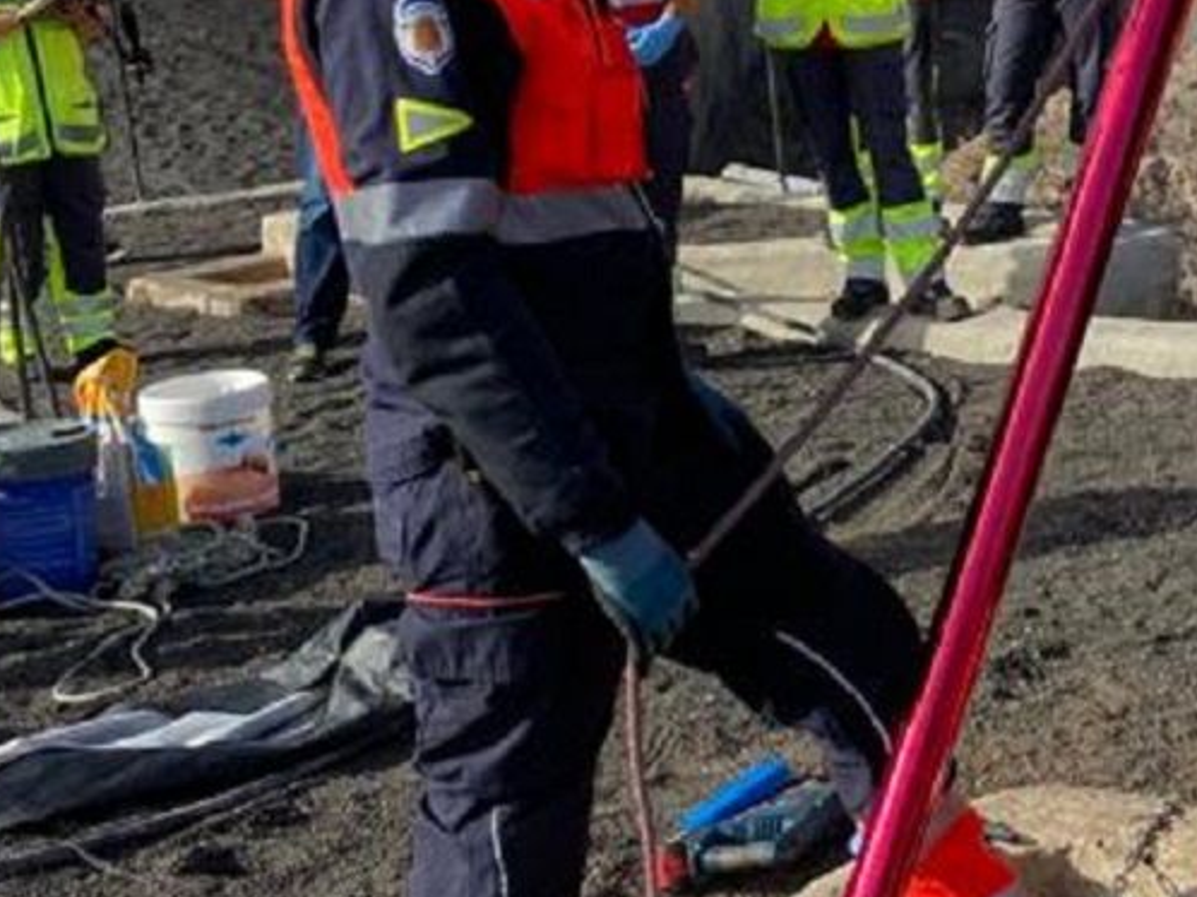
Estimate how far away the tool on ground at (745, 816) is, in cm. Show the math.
Edge pixels: (661, 845), (850, 845)
Real size ~ 32.5 cm
Apparent size = 850 - 661 = 189 px
Focal length ~ 2780 px
Distance from the camera = focal length * real size / apparent size = 2780 * 32.5 / 189 = 478.0 cm
